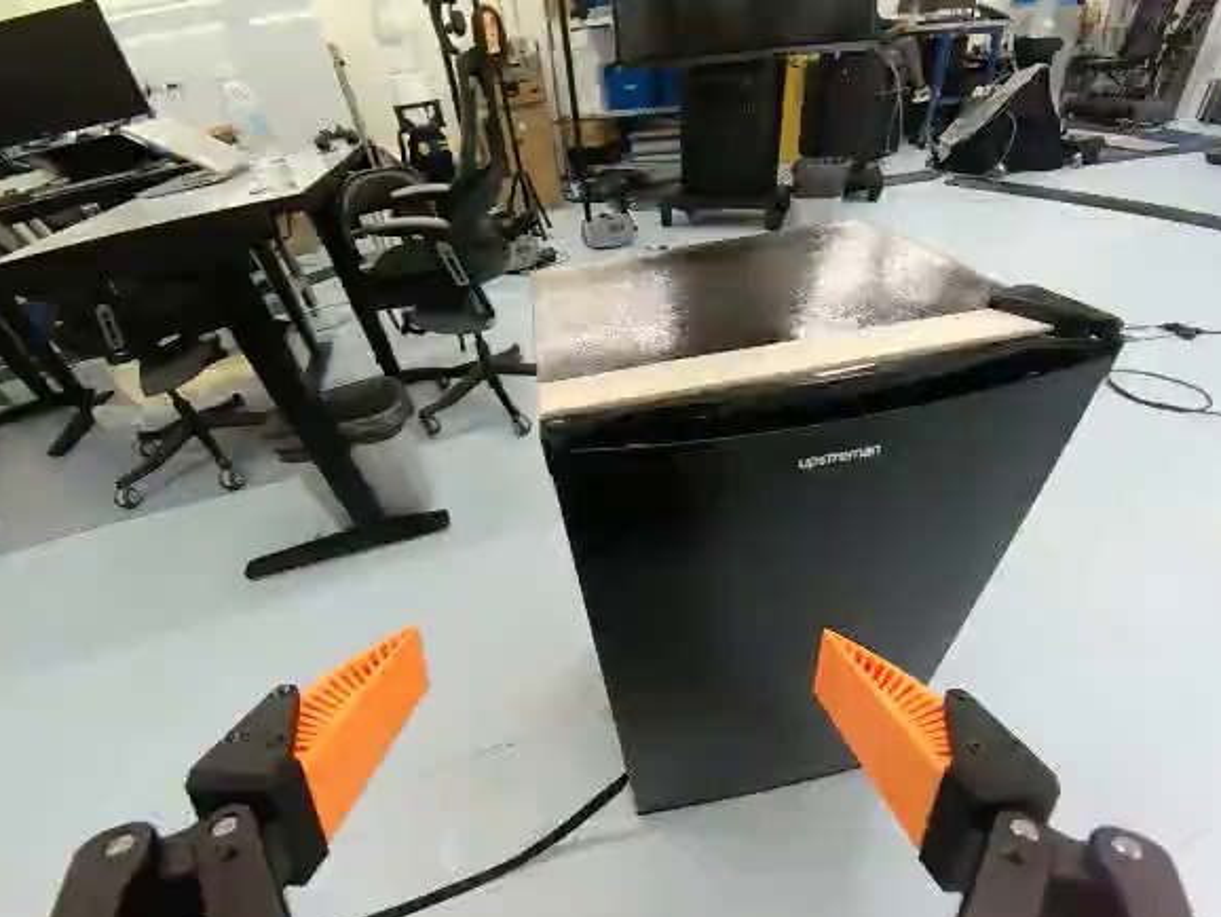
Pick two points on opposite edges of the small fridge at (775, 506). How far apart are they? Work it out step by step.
Physical span ≈ 45.8 cm
Edge pixels: (572, 548), (1065, 447)
Span in the image = √((1065 − 572)² + (548 − 447)²) = 503 px
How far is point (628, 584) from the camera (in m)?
0.477
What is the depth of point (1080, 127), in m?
5.128
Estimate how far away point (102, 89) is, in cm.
128.4
